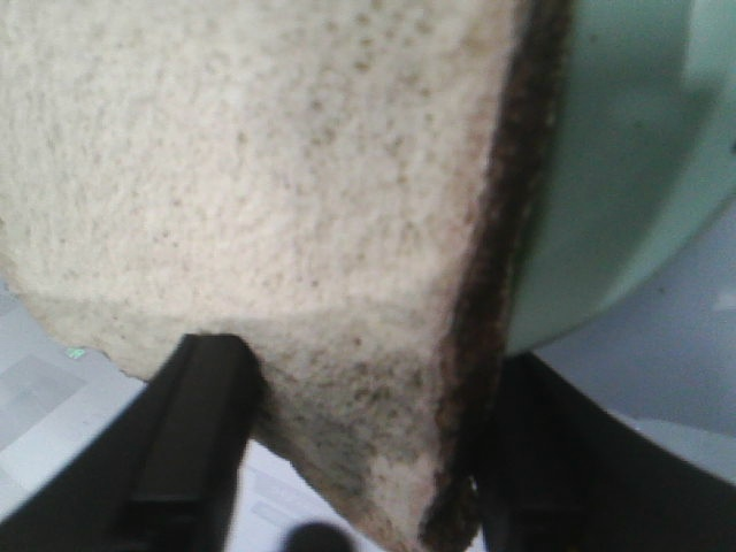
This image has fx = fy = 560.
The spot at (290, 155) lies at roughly 3.4 in from the camera.
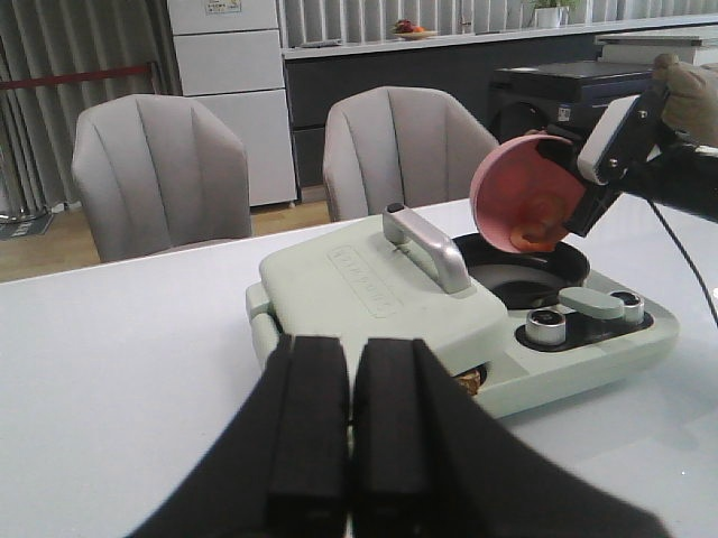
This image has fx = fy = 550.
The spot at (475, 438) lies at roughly 3.0 in from the camera.
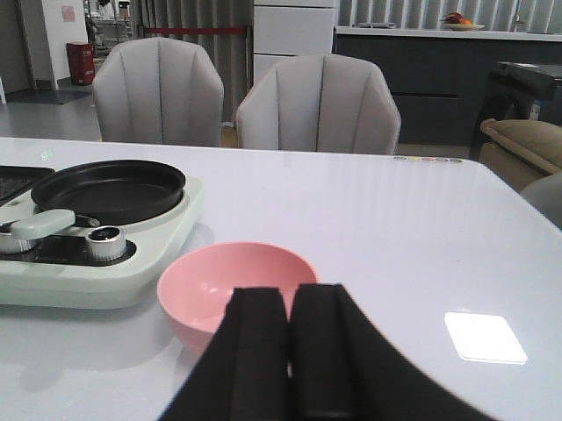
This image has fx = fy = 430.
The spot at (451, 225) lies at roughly 23.9 in from the camera.
